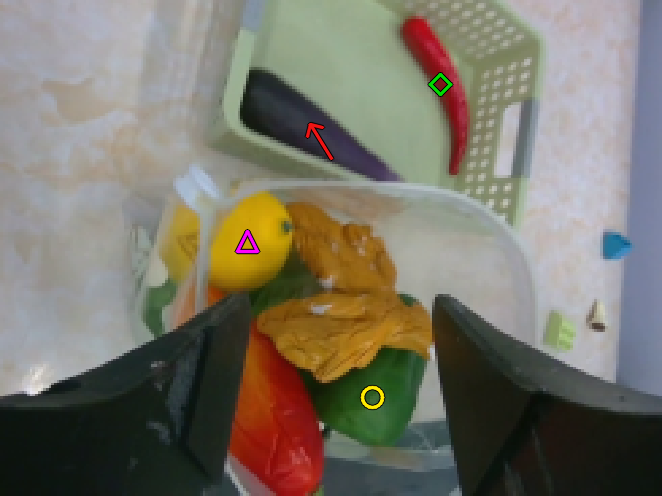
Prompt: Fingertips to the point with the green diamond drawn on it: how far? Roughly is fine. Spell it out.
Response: thirty-seven centimetres

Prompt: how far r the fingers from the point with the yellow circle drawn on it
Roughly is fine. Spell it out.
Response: eight centimetres

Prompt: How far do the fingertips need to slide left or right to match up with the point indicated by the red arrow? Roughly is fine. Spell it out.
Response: left by two centimetres

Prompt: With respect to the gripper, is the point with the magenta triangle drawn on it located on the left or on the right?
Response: left

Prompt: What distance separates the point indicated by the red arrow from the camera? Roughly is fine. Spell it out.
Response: thirty-three centimetres

